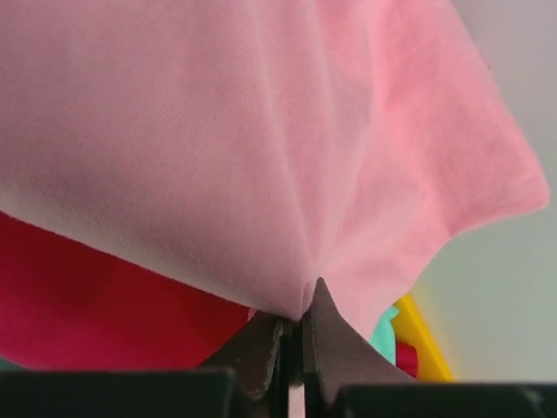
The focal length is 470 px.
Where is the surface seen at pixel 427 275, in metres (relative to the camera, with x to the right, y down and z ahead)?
(0.131, 0.058, 0.401)

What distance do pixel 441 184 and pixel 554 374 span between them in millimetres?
287

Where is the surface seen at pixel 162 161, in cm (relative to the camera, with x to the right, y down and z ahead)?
(-3.3, -1.3, 13.5)

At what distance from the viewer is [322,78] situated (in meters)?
0.19

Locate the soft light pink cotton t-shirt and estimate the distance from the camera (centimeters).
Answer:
(237, 110), 15.3 centimeters

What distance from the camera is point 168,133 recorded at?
139 millimetres

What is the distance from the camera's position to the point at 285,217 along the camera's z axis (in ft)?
0.48

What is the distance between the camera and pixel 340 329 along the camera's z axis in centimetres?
9.8

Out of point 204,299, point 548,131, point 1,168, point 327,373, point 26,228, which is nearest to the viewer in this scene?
point 327,373

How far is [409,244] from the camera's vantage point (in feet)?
0.80

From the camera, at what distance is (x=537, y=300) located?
354 mm

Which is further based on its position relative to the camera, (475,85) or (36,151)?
(475,85)

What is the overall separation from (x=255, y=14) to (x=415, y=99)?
0.10 metres

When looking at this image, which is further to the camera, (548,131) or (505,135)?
(548,131)

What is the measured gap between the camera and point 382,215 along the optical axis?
22.3cm

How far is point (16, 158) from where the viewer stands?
12.0cm

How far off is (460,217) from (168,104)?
17.1 centimetres

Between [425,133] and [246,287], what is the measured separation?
146 mm
